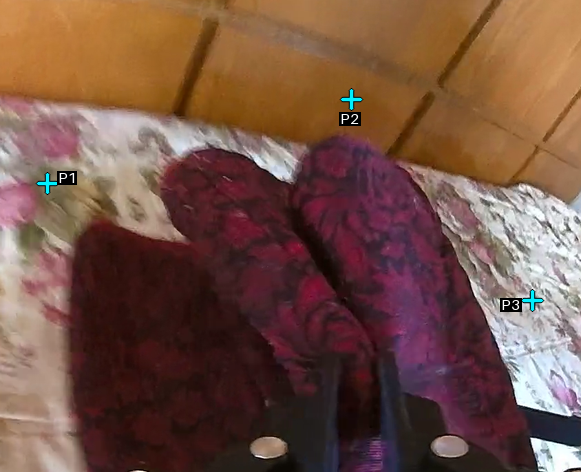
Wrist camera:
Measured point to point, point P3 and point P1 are 64.6 centimeters apart.
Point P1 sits 34.2 centimeters from the camera.
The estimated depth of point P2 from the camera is 63.8 centimeters.
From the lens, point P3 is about 56.6 centimeters away.
